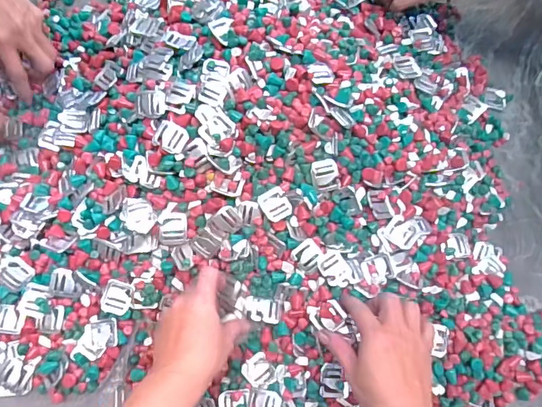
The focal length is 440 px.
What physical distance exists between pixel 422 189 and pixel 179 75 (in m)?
0.315

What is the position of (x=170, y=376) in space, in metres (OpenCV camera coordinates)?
(-0.084, 0.144, 0.370)

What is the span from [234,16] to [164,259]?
0.297 metres

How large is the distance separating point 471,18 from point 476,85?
12.1cm

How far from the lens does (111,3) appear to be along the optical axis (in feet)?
2.104

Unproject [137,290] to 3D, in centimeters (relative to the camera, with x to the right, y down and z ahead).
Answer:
(-15.0, 9.8, 50.2)

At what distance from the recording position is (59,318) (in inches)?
19.63

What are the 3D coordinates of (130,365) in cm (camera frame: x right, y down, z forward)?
(-15.5, 17.8, 49.0)

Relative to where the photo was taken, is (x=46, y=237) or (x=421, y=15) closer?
(x=46, y=237)

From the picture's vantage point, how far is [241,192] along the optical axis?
49.3 cm

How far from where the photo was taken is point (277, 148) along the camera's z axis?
1.610ft

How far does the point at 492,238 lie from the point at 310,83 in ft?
0.967

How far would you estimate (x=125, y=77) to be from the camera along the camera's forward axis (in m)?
0.542

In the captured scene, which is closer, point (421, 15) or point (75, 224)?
point (75, 224)

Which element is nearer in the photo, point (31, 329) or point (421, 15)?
point (31, 329)

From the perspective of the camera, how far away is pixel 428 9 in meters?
0.622

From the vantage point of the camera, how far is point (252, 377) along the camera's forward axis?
480 millimetres

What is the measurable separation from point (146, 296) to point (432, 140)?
0.385m

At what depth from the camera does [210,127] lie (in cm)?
48.7

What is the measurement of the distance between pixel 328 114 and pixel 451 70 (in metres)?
0.204

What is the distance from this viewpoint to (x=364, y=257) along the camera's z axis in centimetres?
50.9
